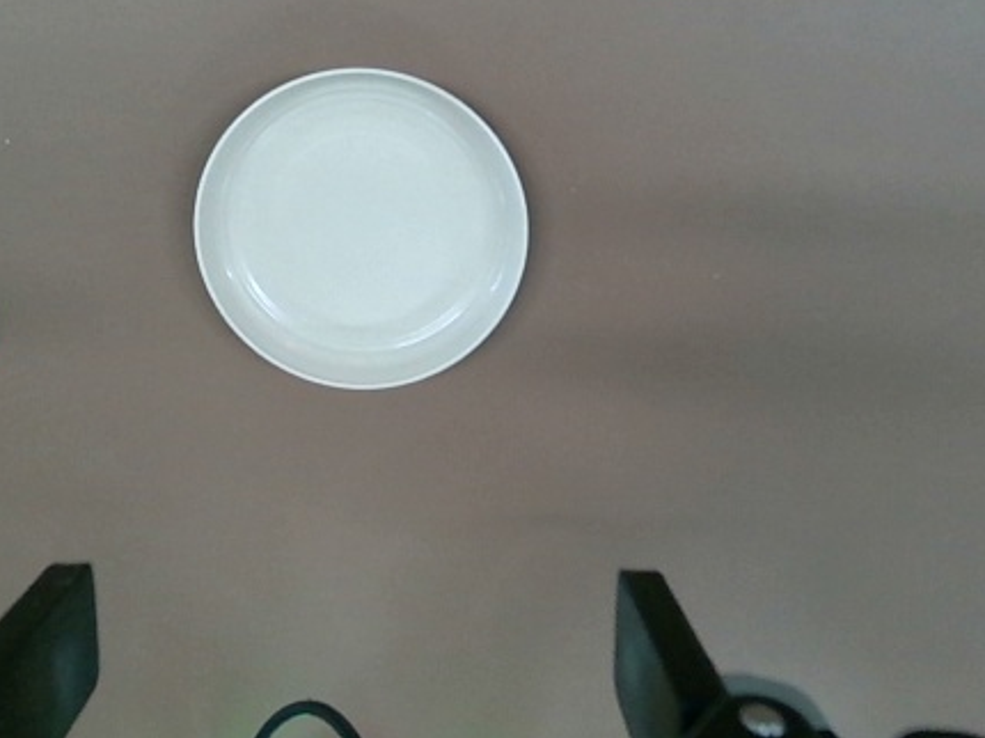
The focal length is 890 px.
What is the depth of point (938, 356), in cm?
57.4
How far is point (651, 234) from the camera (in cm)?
55.2
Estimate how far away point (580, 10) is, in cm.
51.2
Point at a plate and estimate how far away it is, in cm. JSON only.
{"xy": [358, 216], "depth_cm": 54.6}
